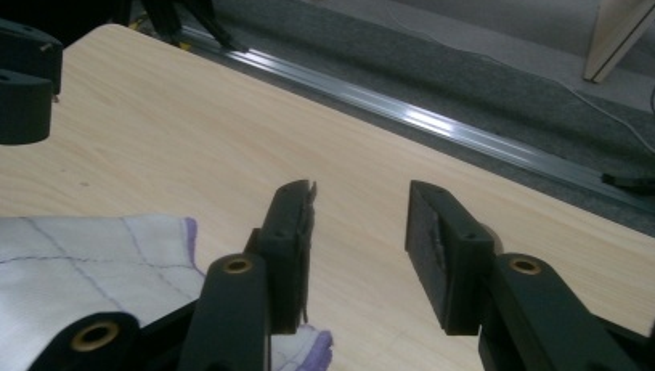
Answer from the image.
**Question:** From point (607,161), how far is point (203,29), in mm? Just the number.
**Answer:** 1545

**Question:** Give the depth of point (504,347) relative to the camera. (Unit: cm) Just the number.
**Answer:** 6.7

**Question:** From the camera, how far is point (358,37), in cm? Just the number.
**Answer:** 143.0

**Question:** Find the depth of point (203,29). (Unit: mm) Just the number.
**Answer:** 1408

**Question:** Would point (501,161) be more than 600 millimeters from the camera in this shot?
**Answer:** Yes.

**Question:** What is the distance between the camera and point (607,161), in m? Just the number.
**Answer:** 1.124

